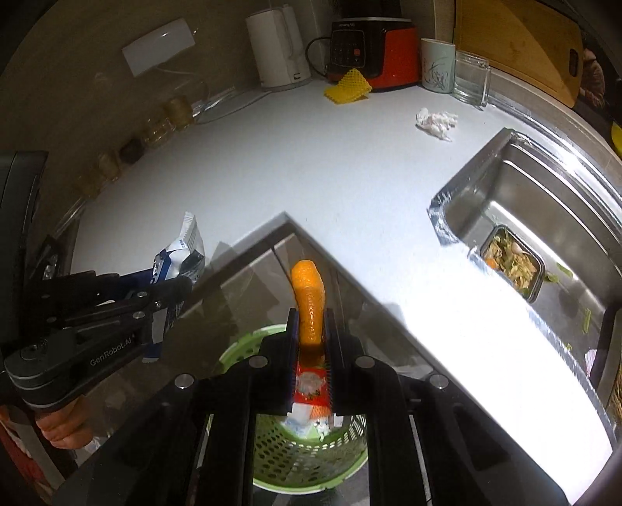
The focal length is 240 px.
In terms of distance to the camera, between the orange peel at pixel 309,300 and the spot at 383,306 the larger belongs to the spot at 383,306.
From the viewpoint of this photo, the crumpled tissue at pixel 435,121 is 28.9cm away.
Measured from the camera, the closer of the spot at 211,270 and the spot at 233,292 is the spot at 211,270.
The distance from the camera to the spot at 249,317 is 37.2cm.
